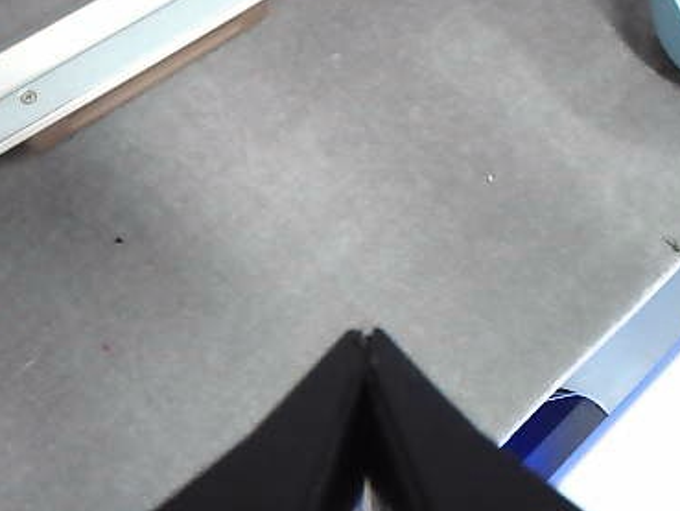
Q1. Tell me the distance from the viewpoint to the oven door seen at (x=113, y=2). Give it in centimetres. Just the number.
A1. 37.8

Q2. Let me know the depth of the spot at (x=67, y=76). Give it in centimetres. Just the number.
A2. 36.2

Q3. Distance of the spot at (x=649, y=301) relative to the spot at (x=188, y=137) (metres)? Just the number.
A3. 0.240

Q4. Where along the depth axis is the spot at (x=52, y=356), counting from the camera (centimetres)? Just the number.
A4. 36.9

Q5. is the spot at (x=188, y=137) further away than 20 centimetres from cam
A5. yes

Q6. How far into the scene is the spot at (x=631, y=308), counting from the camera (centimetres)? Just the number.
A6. 40.7

